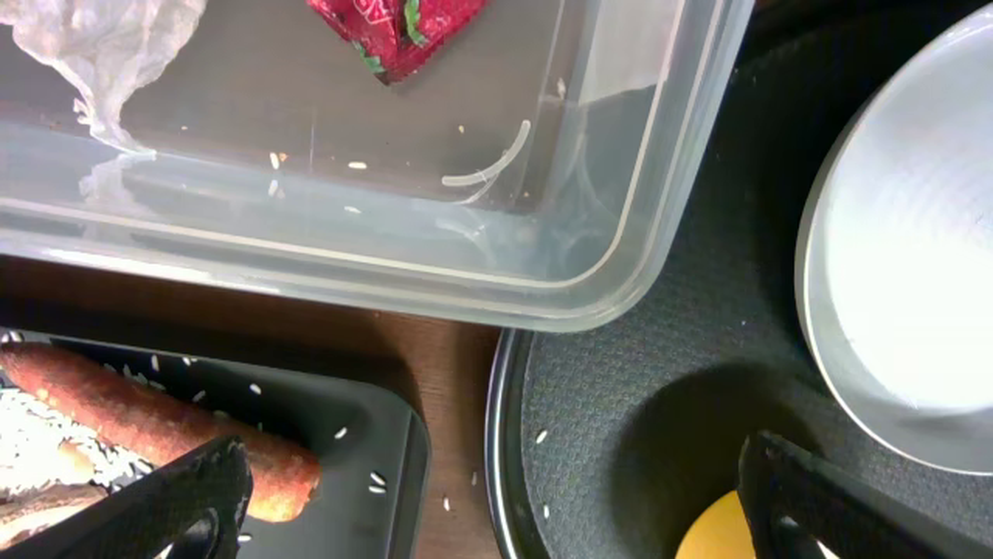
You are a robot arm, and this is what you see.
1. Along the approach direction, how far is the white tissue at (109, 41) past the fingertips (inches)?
around 4.1 inches
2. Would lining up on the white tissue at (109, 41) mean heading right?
no
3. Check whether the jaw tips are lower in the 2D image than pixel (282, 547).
no
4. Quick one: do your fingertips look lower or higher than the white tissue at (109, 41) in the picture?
lower
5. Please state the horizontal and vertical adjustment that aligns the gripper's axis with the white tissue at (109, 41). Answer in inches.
4.8 inches left, 2.8 inches up
